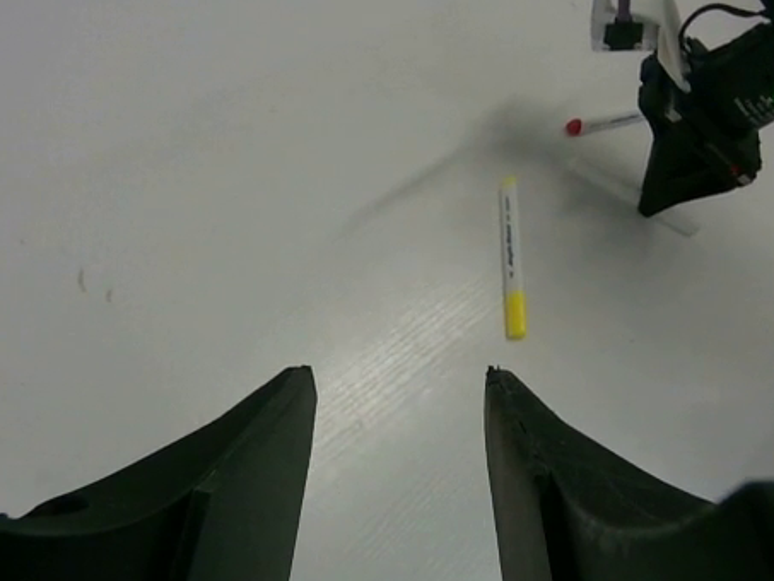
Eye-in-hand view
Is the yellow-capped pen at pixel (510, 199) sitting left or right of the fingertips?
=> right
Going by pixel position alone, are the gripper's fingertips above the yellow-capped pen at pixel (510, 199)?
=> no
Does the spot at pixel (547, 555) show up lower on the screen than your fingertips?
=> yes
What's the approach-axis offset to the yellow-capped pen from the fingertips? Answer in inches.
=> 11.5 inches
